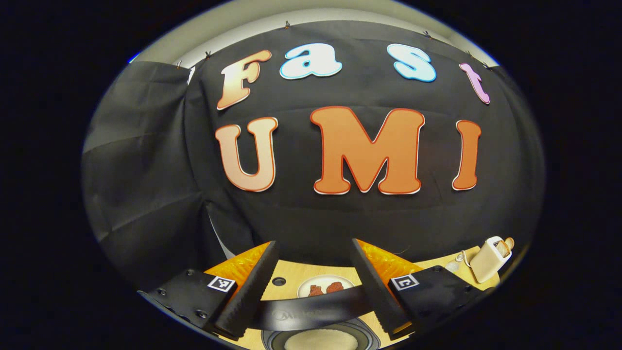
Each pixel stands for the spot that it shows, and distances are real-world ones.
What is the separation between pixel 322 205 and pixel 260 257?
414mm

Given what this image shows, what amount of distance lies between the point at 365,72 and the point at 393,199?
1.601 feet

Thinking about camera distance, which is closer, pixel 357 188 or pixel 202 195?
pixel 357 188

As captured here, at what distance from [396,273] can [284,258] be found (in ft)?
2.388

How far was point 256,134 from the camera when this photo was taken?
0.504 meters

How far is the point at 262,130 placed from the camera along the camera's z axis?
49.3 cm

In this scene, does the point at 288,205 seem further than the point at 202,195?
No

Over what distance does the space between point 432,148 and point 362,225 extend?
0.381 meters

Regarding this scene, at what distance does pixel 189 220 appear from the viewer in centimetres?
59.0

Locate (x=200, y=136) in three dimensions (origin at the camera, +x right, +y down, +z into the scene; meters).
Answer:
(-0.584, -0.243, 0.635)

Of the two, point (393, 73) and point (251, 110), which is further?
point (251, 110)

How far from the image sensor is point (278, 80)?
450 millimetres

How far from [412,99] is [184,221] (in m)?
1.124

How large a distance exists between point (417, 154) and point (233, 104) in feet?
2.318

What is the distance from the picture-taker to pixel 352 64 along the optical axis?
0.383 meters

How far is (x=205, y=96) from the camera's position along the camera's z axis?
0.541m

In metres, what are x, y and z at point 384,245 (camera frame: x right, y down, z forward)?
(0.278, 0.301, 0.501)

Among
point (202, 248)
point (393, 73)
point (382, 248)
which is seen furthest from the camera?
point (202, 248)

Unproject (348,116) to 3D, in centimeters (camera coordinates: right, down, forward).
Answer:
(10.5, -20.3, 41.6)

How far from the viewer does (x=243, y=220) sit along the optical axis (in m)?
0.722

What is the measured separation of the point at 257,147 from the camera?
51.7 cm

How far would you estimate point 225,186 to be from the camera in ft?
2.224

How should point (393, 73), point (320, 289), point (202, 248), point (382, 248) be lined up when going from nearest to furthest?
1. point (393, 73)
2. point (320, 289)
3. point (382, 248)
4. point (202, 248)
